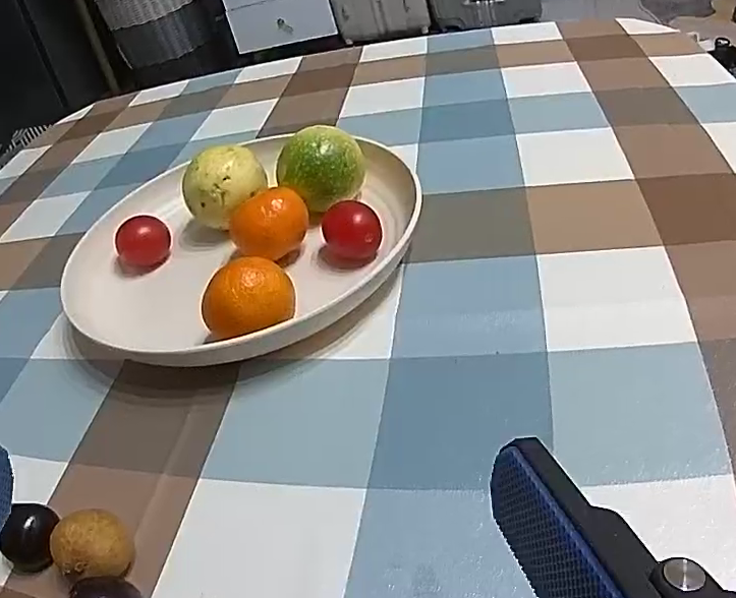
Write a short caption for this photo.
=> A plate of colourful round produce rests on a checked tablecloth.
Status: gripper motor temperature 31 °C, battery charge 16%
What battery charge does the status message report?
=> 16%
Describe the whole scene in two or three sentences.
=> A pale oval plate holding six round pieces of produce in red, orange, green and yellow-green sits on a table with a blue, brown and white checked cover. A brown round item and dark round items lie near the lower left corner, and part of a black and blue gripper is visible at the lower right. Drawers and other household items can be seen in the background.
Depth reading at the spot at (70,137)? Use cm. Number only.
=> 60.9
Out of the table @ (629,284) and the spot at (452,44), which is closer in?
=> table @ (629,284)
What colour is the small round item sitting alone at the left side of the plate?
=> It is red.
